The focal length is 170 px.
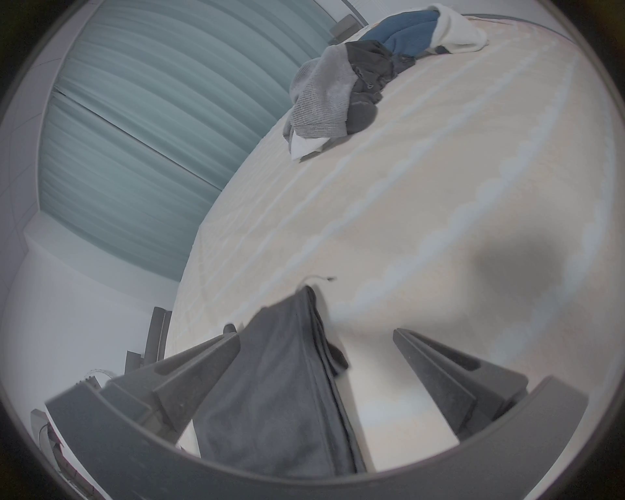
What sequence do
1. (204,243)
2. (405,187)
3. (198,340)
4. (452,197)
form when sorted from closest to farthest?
1. (452,197)
2. (405,187)
3. (198,340)
4. (204,243)

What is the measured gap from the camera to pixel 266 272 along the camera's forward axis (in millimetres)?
218

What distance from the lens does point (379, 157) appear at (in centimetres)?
16.2

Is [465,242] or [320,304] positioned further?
[320,304]

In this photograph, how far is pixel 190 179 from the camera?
4.047 ft

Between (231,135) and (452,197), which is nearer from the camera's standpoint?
(452,197)

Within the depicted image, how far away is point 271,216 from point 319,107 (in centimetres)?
18.3

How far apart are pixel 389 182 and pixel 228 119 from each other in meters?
1.471

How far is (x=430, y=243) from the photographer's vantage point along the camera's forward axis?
9.8 centimetres

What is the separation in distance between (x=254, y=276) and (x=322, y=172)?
0.178 meters

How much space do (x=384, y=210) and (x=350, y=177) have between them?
0.069 metres

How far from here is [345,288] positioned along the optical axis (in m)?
0.131

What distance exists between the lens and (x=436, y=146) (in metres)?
0.117

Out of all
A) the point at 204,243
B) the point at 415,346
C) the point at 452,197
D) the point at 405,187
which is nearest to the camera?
the point at 415,346

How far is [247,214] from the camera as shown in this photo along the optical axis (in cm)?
38.4

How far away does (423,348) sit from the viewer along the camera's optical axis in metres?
0.062

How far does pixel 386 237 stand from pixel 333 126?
17.7cm

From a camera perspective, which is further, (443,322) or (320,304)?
(320,304)

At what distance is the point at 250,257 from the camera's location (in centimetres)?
27.4

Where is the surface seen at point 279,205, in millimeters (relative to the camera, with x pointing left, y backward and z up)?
(54, -274, 75)

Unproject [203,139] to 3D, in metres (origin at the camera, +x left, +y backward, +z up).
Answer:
(0.870, -1.051, 0.887)

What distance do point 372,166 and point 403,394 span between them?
7.70 inches

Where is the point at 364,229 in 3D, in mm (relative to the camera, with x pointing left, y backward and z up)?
(-45, -141, 19)
